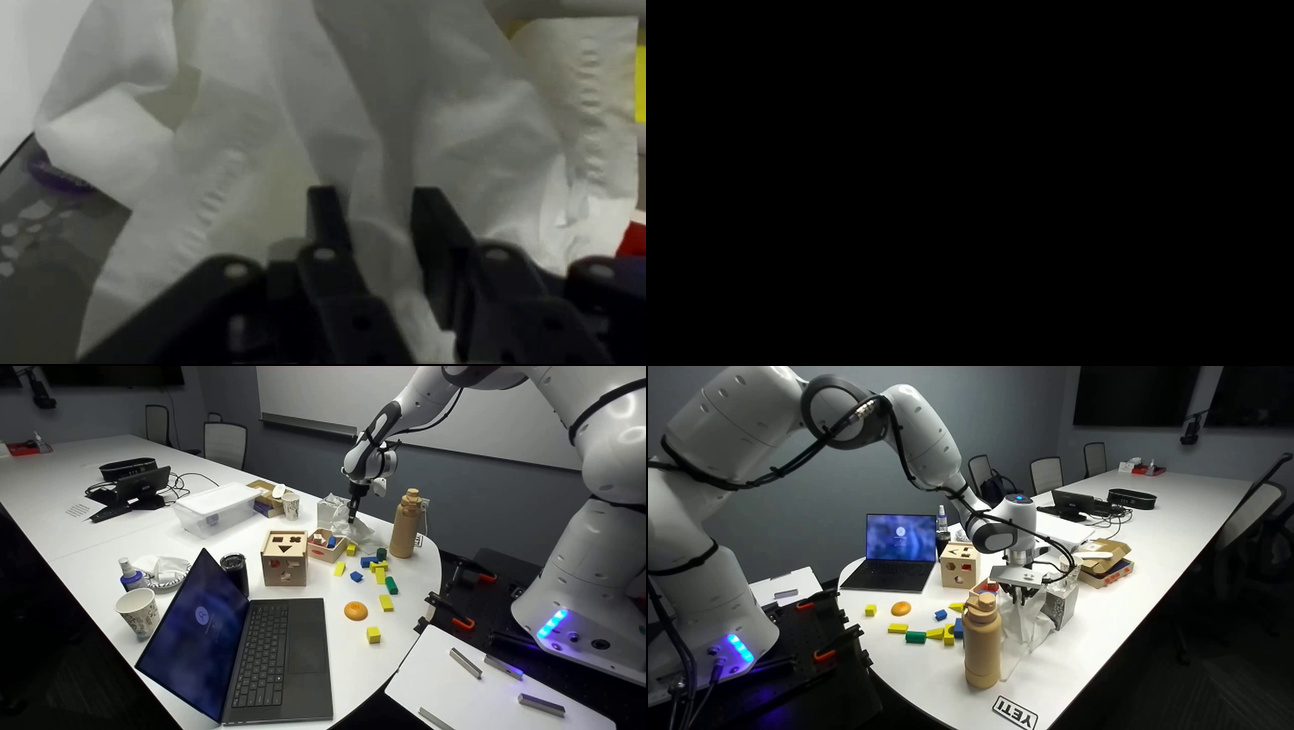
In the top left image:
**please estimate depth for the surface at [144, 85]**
~0.179 m

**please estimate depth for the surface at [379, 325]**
~0.100 m

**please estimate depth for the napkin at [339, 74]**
~0.172 m

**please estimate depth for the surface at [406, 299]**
~0.157 m

